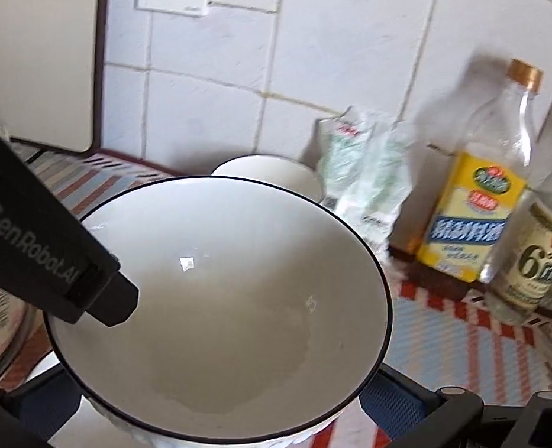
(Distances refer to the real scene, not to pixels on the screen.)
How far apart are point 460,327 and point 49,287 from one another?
42.9cm

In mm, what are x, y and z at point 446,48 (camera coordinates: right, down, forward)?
(175, -178, 398)

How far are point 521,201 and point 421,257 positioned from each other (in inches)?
5.44

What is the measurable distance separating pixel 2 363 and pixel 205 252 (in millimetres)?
194

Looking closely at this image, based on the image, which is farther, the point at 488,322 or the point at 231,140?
the point at 231,140

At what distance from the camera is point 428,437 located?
6.9cm

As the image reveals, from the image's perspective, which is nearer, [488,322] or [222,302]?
[222,302]

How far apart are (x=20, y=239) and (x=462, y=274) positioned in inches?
17.38

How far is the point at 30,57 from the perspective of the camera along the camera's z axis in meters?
0.492

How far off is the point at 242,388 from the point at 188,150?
452mm

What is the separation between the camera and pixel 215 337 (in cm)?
15.3

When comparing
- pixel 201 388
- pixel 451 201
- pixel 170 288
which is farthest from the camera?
pixel 451 201

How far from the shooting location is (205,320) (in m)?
0.158

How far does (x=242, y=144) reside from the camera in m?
0.525

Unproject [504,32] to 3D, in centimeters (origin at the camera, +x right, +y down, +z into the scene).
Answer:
(23.1, -19.3, 36.9)

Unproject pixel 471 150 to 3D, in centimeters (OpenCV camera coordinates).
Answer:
(18.7, -7.3, 39.1)

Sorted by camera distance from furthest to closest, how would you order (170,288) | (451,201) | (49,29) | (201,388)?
1. (49,29)
2. (451,201)
3. (170,288)
4. (201,388)

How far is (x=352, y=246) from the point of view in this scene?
0.160 meters

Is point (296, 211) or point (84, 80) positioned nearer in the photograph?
point (296, 211)

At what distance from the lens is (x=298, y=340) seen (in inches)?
5.94

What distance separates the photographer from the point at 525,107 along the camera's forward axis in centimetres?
36.0

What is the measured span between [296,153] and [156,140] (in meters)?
0.186

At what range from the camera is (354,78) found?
0.446 m
